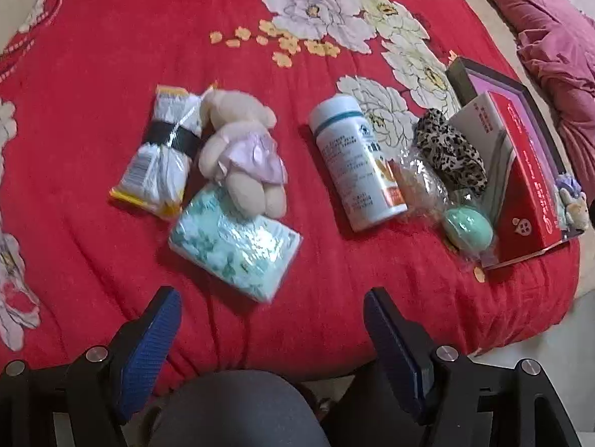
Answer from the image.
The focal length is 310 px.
object width the green tissue pack:
4.4 cm
measured distance the lilac dress near (241, 154) to the leopard scrunchie near (449, 154):
20.3 cm
depth to the red tissue box:
23.0 cm
the green tissue pack real-world length:
7.8 cm
estimated width of the white pill bottle:
4.7 cm
